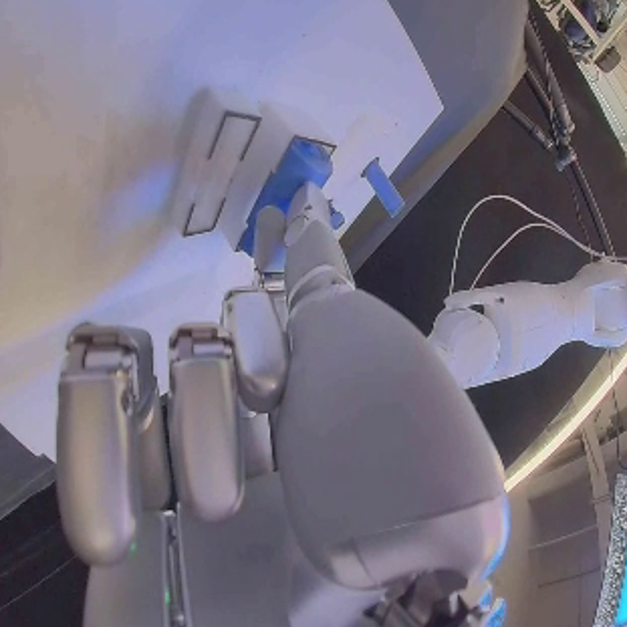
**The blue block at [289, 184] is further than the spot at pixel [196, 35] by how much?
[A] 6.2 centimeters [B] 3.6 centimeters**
A

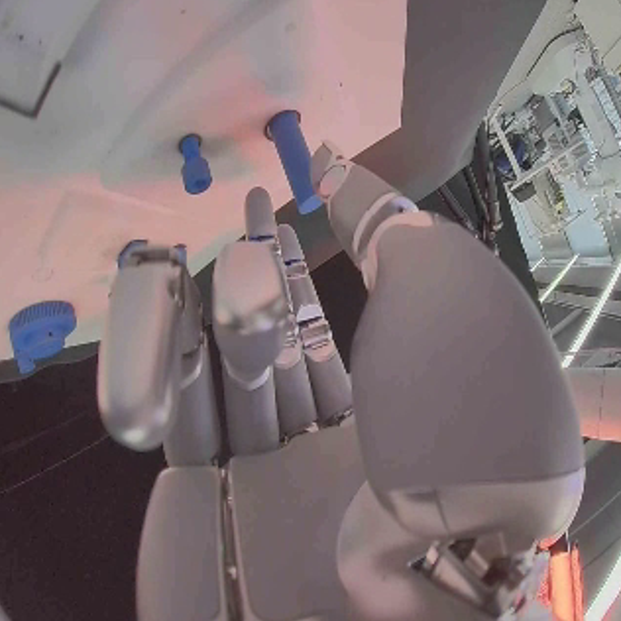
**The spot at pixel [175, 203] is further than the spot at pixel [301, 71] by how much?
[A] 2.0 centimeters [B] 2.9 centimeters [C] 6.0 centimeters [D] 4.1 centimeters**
D

